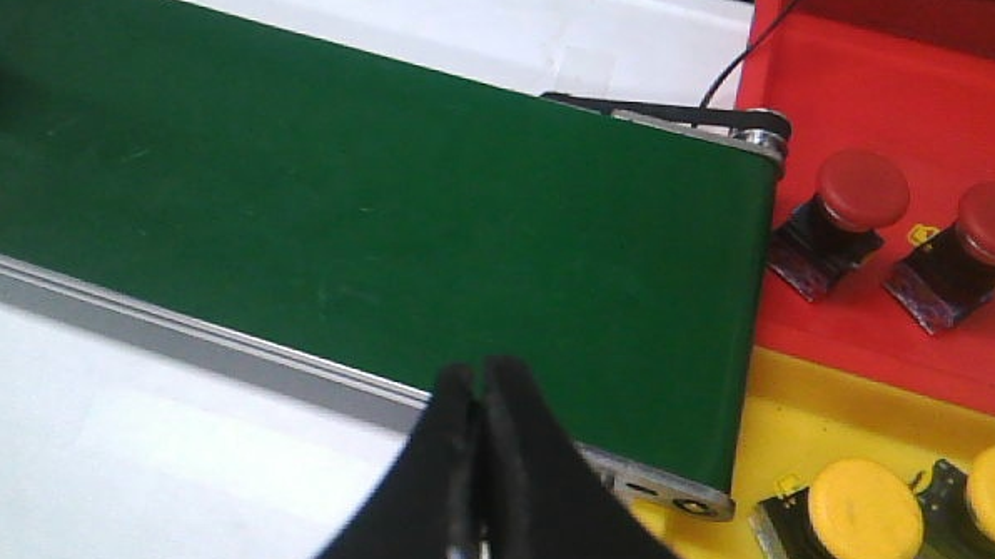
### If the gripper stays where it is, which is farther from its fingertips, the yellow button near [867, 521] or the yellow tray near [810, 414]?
yellow tray

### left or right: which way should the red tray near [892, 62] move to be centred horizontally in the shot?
left

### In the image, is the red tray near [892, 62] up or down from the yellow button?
up

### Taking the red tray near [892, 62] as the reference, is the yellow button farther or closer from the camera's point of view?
closer

